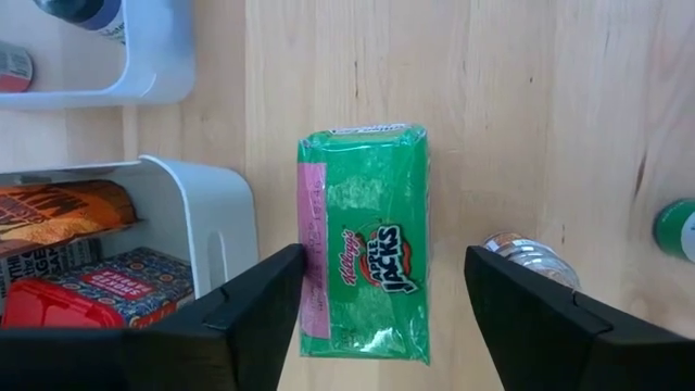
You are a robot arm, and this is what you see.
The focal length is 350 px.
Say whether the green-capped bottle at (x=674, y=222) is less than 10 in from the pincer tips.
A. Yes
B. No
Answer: A. Yes
